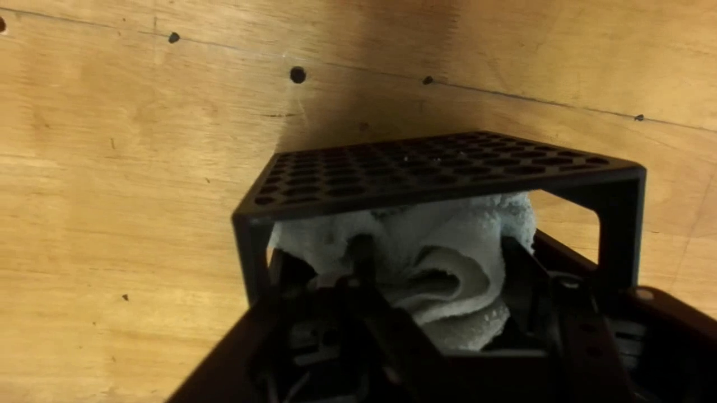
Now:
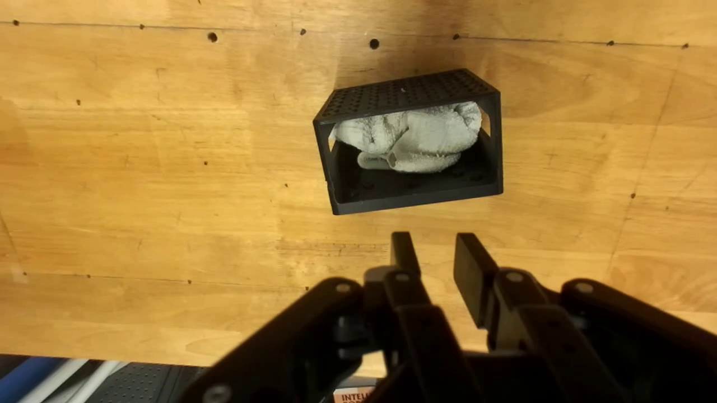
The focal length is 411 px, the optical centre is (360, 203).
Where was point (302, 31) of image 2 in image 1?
[173, 37]
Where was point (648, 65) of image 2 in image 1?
[684, 154]
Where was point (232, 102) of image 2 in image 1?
[28, 145]
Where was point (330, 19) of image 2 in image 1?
[224, 24]
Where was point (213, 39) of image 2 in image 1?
[0, 28]
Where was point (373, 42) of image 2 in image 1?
[296, 72]
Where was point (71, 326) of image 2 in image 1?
out of view
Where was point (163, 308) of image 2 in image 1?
out of view
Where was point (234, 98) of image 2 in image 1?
[34, 138]
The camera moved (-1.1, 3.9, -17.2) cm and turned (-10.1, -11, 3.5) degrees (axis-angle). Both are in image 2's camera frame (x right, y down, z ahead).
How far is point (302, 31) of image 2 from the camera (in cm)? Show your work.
In image 1: (173, 37)
Lens distortion: small
With the camera's turn undone = (173, 37) rotated by (10.1, 11, -3.5) degrees = (238, -29)
Parallax in x = 238 − 302 = -64 px
Pixels from centre = 238 − 360 = -122 px
Depth = (focal length × move right − pixels from centre × move ahead) / parallax = (411 × (-1.1) − (-122) × (-17.2)) / (-64) = (-452.1 − 2098.4) / (-64) = -2550.5 / (-64) = 39.9 cm
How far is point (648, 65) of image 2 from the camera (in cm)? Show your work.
In image 1: (684, 154)
Lens distortion: small
With the camera's turn undone = (684, 154) rotated by (10.1, 11, -3.5) degrees = (851, 31)
Parallax in x = 851 − 648 = 203 px
Pixels from centre = 851 − 360 = 491 px
Depth = (focal length × move right − pixels from centre × move ahead) / parallax = (411 × (-1.1) − 491 × (-17.2)) / 203 = (-452.1 − (-8445.2)) / 203 = 7993.1 / 203 = 39.4 cm
